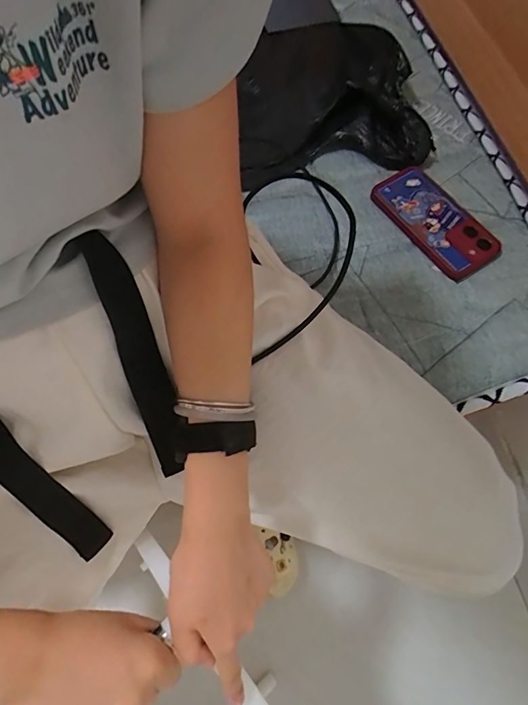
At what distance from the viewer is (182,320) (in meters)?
0.292

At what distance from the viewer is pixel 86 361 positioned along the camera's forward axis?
0.946 ft

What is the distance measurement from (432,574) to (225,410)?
25.8 cm

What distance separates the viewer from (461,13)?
22.44 inches

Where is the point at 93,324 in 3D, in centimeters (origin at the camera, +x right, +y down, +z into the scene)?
(-11.6, -1.9, 28.0)

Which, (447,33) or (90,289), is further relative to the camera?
(447,33)

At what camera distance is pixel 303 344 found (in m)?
0.357

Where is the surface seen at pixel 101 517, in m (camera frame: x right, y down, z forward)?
(-0.147, 0.150, 0.373)

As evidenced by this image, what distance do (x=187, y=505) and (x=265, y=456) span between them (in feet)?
0.315

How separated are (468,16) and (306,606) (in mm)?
934

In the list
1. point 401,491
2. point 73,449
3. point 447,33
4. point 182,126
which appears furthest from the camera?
point 447,33

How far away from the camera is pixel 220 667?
295 mm

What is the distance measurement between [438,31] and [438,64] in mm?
50

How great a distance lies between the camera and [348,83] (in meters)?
0.548

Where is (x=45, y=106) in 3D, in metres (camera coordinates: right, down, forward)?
(-0.086, -0.097, 0.162)

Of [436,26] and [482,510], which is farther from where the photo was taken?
[436,26]

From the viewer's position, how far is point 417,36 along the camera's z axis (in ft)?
2.140

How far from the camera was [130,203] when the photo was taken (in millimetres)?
270

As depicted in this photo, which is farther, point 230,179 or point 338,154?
point 338,154

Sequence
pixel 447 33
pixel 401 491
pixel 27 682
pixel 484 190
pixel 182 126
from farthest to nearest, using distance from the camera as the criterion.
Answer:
1. pixel 447 33
2. pixel 484 190
3. pixel 401 491
4. pixel 27 682
5. pixel 182 126

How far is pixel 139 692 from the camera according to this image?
0.259 metres

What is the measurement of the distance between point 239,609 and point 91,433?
0.559 ft

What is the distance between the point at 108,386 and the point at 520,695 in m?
0.830
